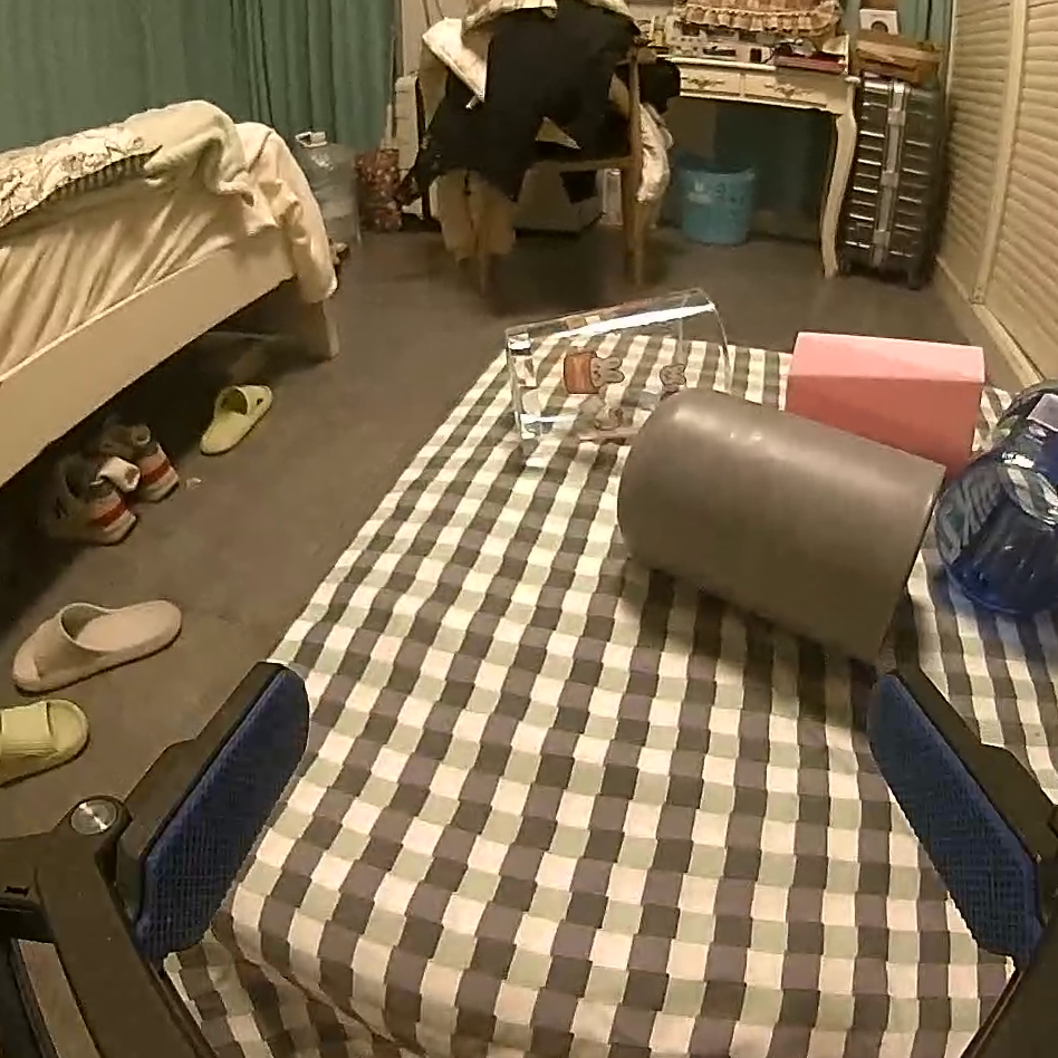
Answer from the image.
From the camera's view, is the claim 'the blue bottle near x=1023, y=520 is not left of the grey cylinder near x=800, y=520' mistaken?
no
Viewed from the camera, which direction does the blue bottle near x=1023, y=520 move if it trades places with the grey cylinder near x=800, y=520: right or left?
left
